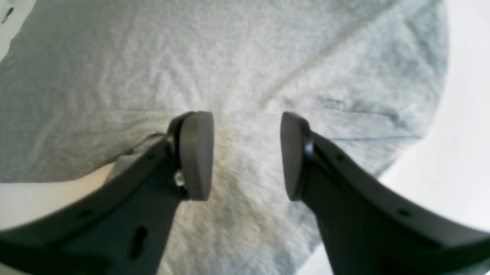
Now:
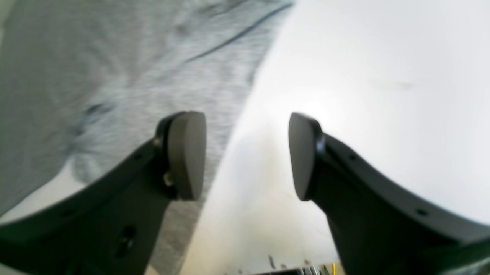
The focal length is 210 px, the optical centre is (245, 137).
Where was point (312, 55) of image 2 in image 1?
[432, 194]
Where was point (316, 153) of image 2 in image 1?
on the gripper
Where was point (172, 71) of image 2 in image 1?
[266, 139]
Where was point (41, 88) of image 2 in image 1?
[93, 80]
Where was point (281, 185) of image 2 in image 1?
out of view
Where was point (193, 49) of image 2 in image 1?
hidden
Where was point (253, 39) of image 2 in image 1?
[372, 151]
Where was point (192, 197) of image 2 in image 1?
on the gripper
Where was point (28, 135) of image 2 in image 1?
[54, 119]
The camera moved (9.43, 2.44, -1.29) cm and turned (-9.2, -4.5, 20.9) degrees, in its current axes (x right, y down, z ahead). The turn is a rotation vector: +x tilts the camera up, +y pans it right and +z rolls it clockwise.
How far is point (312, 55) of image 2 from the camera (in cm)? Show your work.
In image 1: (432, 194)
Lens distortion: small
With the camera's turn undone = (432, 194) rotated by (9.2, 4.5, -20.9) degrees = (465, 85)
Parallax in x = 465 - 312 = 153 px
Pixels from centre = 465 - 245 = 220 px
Depth = (focal length × move right - pixels from centre × move ahead) / parallax = (210 × 9.43 - 220 × (-1.29)) / 153 = (1980.3 - (-283.8)) / 153 = 2264.1 / 153 = 14.8 cm
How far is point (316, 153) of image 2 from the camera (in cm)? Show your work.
In image 1: it moves with the camera, so can't triangulate
Depth by eye ≈ 7.8 cm
